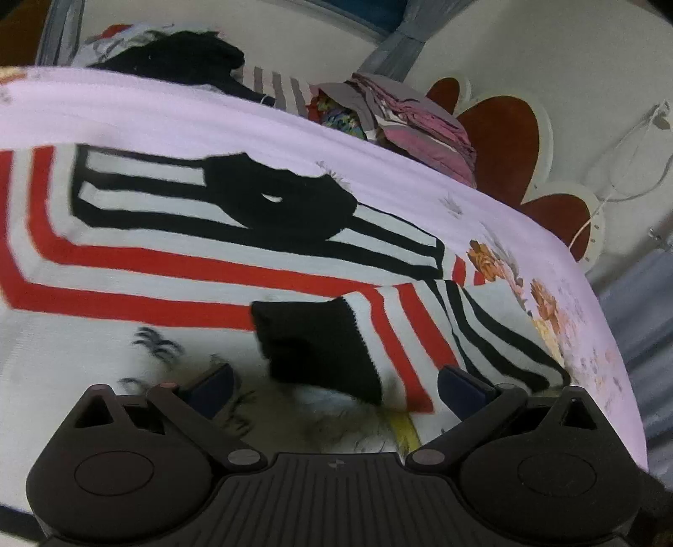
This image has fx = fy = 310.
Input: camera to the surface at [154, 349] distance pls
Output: Roughly 15.1cm.
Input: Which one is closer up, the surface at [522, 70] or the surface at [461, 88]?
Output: The surface at [522, 70].
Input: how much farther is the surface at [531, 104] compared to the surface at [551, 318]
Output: Roughly 55.7cm.
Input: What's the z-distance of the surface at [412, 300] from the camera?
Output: Roughly 26.4cm.
